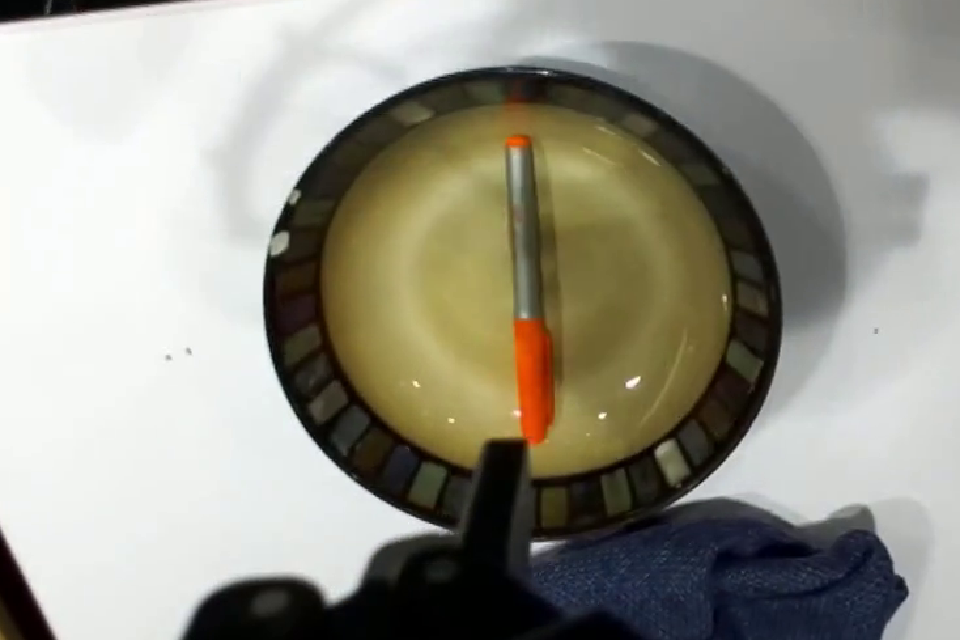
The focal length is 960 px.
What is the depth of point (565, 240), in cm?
40.8
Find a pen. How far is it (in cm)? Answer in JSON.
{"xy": [527, 248], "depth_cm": 40.4}
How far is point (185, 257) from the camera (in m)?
0.413
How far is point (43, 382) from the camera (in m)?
0.441
